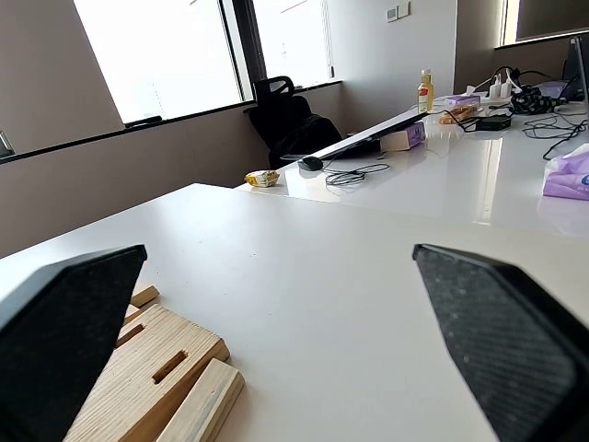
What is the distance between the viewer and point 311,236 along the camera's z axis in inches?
19.93

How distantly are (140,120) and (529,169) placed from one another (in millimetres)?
1697

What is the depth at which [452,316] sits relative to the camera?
7.5 cm

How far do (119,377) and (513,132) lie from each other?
43.45 inches

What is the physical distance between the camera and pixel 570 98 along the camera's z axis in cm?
99.9

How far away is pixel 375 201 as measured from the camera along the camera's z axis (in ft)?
1.936

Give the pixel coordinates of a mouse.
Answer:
[314,162]

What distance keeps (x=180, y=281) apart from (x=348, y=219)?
32.1 cm

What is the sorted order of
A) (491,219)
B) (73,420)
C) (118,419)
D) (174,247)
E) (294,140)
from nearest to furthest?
1. (73,420)
2. (118,419)
3. (491,219)
4. (174,247)
5. (294,140)

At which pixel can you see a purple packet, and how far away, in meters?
(570, 174), 0.440 meters

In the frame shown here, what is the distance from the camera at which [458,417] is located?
0.213 meters

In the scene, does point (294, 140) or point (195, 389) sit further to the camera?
point (294, 140)

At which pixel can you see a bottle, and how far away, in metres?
[424,89], 1.302 metres

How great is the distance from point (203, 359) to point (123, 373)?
0.263ft

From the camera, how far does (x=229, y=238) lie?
0.563 m

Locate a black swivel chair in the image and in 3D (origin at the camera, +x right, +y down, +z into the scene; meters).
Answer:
[286, 115], at (0.009, -0.804, 1.850)

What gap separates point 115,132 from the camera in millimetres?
1400

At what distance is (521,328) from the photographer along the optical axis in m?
0.053

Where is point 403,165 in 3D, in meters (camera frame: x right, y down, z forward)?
(0.323, -0.196, 0.762)

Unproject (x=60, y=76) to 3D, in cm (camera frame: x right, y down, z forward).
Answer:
(-99.1, -70.6, 121.9)

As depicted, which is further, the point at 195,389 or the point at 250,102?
the point at 250,102
